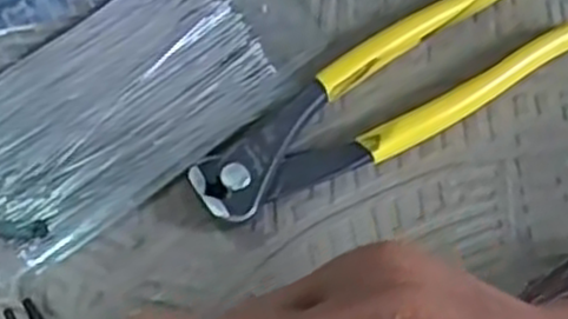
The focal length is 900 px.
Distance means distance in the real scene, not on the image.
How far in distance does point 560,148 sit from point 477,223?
0.150 ft

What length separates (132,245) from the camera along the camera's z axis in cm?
33.0

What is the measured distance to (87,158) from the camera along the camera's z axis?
345 millimetres

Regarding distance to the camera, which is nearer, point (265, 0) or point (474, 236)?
point (474, 236)

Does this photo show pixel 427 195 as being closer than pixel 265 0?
Yes

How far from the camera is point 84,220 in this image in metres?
0.333

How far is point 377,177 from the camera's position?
13.37 inches

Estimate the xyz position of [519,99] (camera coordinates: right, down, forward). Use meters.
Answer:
(0.093, -0.024, 0.350)

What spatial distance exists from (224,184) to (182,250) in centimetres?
2.9

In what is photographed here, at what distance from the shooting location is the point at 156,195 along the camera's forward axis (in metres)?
0.339

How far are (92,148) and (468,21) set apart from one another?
15.9 centimetres

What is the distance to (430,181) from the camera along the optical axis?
1.107ft

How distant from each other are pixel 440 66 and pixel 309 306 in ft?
0.693

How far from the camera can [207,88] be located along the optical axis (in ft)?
1.165

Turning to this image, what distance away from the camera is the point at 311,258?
32.4 centimetres

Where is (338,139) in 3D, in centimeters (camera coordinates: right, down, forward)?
(2.1, -0.8, 34.6)

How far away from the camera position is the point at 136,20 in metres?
0.367

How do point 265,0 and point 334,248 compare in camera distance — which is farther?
point 265,0

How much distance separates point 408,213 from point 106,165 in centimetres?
11.5

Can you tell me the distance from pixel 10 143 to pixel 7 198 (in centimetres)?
2.3

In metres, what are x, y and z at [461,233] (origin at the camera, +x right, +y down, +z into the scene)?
(0.066, 0.028, 0.330)
